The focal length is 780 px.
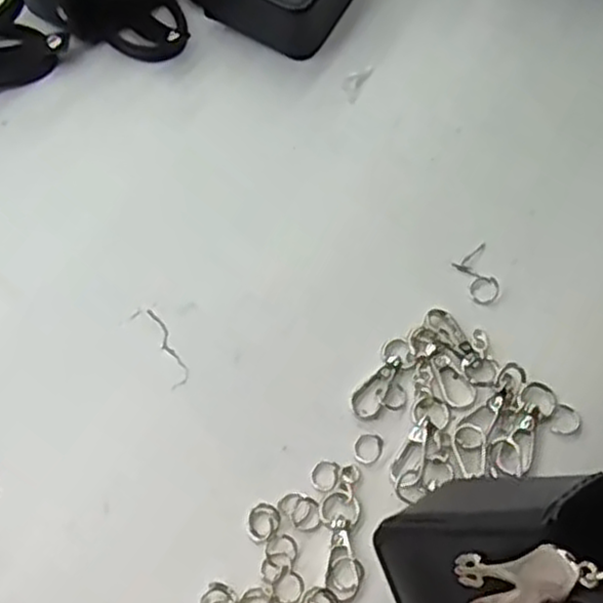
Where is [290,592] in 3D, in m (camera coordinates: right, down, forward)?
(-0.004, 0.105, 0.278)

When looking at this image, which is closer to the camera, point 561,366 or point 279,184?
point 561,366

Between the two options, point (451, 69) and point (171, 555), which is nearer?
point (171, 555)

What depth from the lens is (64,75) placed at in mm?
418

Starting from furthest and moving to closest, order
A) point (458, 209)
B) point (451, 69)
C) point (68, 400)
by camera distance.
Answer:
1. point (451, 69)
2. point (458, 209)
3. point (68, 400)

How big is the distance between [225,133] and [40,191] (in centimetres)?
9.5

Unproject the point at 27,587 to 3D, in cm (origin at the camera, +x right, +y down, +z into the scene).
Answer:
(-10.3, 10.7, 28.9)

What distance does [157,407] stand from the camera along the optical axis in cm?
32.2

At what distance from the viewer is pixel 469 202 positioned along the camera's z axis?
1.182ft

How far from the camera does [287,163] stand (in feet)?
1.244

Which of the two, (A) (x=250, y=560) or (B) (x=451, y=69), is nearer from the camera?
(A) (x=250, y=560)

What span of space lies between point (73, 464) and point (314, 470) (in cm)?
9.8

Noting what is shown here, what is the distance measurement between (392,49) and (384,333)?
166mm

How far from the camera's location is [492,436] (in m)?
0.301

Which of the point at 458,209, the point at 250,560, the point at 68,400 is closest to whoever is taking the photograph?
the point at 250,560

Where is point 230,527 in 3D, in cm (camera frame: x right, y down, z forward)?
(-2.7, 8.6, 29.3)

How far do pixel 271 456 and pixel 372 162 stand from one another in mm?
154

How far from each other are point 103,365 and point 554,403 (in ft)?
0.616

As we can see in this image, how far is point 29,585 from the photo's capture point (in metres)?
0.290

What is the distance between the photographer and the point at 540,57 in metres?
0.402

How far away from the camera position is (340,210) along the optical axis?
0.361 metres

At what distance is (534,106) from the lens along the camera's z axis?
15.29 inches

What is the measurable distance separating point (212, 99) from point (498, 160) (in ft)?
0.481
